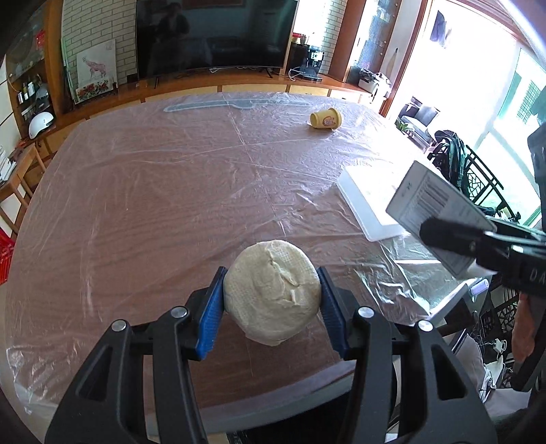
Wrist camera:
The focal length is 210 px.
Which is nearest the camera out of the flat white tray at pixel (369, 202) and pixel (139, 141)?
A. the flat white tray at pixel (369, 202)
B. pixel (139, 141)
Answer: A
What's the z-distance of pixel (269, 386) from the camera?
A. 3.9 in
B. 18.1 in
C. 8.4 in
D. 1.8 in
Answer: A
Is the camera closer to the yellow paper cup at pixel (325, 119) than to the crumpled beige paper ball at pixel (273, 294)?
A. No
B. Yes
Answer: A
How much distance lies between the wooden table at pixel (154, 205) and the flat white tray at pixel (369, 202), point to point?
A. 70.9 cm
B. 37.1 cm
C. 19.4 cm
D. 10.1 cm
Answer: C
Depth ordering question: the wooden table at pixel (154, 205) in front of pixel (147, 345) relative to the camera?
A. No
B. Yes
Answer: A
